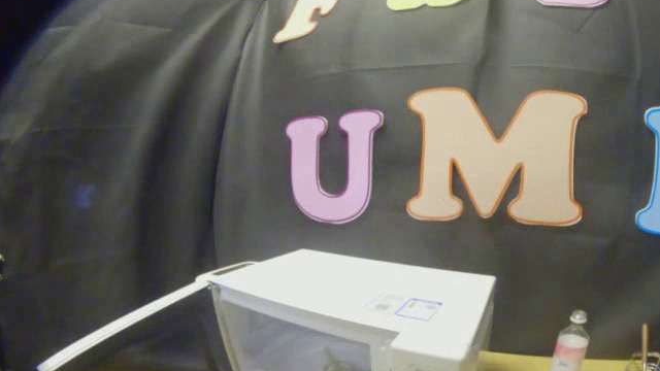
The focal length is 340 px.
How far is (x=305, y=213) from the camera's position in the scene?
0.817 meters

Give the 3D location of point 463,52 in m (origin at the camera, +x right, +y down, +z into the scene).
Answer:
(0.261, -0.355, 0.652)

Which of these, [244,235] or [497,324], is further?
[244,235]

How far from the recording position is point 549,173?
539 mm

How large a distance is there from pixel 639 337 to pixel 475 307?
1.574ft

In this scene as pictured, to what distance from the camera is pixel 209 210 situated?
989 mm

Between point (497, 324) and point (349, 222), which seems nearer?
point (497, 324)

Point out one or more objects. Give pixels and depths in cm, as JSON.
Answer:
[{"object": "microwave", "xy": [378, 333], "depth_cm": 33.1}]

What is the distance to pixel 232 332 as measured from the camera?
481mm

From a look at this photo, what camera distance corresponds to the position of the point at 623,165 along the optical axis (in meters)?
0.455

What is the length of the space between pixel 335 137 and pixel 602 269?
0.684 m

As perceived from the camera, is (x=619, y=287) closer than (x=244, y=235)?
Yes

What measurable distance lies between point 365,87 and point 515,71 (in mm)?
340

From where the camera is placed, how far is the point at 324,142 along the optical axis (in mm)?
803

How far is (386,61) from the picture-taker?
745 mm

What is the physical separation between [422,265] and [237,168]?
612mm

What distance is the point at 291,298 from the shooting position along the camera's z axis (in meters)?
0.436

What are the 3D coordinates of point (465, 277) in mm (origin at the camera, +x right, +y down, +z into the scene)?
(229, 180, 510)
